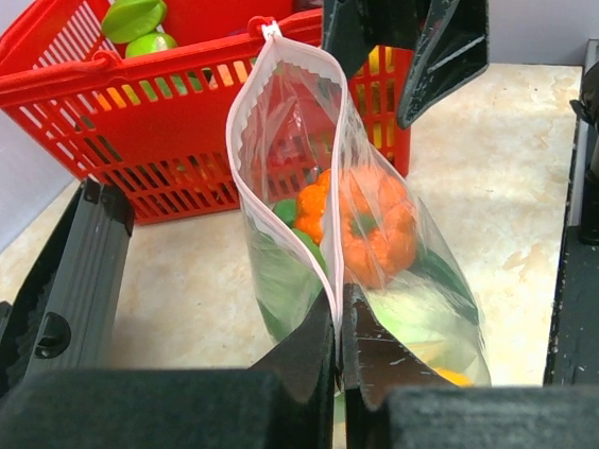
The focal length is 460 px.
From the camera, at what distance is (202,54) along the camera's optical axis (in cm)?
41.8

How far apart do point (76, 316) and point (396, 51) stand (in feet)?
1.13

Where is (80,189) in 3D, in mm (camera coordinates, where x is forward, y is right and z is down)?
(424, -193, -31)

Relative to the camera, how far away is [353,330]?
103 millimetres

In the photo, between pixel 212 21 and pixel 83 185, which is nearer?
pixel 83 185

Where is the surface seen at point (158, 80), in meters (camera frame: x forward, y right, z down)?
(0.462, -0.135, -0.140)

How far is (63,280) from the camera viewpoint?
1.118 feet

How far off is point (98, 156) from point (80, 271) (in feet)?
0.71

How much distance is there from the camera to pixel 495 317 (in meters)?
0.42

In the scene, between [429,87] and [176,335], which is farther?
[176,335]

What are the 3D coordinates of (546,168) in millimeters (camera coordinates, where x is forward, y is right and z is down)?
(535, 302, -69)

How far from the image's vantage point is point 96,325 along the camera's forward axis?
1.093 feet

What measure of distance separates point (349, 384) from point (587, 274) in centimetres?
44.7

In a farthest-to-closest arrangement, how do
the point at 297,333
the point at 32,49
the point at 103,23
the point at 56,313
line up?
1. the point at 103,23
2. the point at 32,49
3. the point at 56,313
4. the point at 297,333

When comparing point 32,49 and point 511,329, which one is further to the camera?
point 32,49

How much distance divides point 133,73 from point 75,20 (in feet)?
0.94

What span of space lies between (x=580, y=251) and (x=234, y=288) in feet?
1.23

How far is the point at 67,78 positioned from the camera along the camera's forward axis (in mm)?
438

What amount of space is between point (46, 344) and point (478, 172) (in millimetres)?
482

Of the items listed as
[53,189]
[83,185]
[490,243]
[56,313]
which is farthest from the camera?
[53,189]

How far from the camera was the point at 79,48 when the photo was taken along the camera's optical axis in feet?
2.09

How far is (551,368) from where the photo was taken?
1.252 ft

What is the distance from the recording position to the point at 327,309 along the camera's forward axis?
0.390 ft
